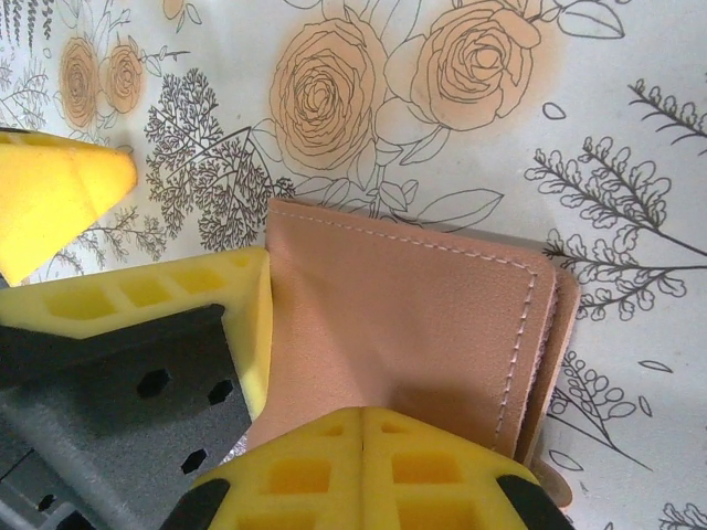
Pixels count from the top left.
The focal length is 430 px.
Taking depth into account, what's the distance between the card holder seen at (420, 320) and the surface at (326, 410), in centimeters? The distance is about 3.9 centimeters.
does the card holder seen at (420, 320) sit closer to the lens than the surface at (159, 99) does yes
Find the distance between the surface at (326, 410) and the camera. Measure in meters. Its depth is about 0.114 meters.
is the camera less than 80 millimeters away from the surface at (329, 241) no
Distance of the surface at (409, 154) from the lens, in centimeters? Roughly 10.2 centimeters from the viewpoint.
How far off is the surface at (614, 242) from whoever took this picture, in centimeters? 7.9 centimeters from the camera.
